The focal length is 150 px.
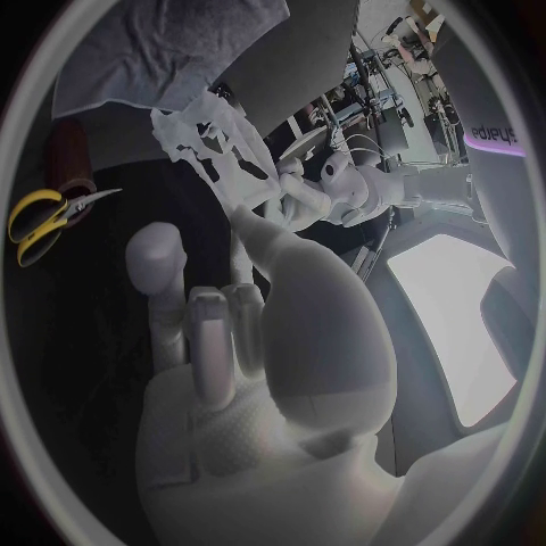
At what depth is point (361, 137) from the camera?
0.905 m

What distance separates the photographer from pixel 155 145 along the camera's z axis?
0.848 ft

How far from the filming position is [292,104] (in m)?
0.447

